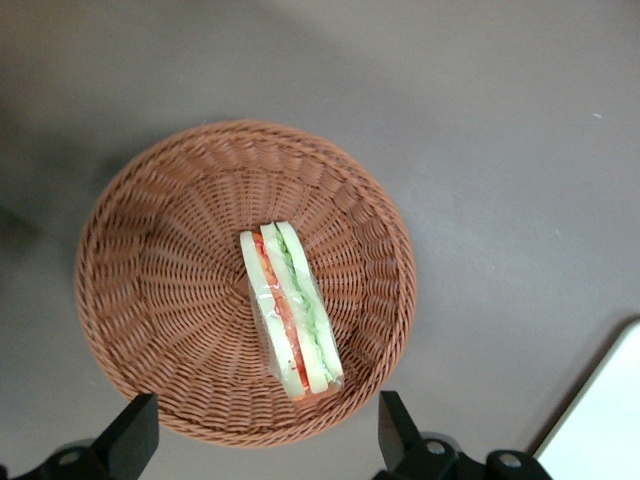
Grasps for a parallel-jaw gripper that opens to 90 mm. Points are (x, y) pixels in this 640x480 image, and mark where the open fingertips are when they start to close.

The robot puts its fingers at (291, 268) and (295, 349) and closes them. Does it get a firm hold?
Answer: No

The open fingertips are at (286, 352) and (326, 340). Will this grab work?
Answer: No

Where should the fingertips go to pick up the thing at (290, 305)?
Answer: [[249, 321], [335, 296]]

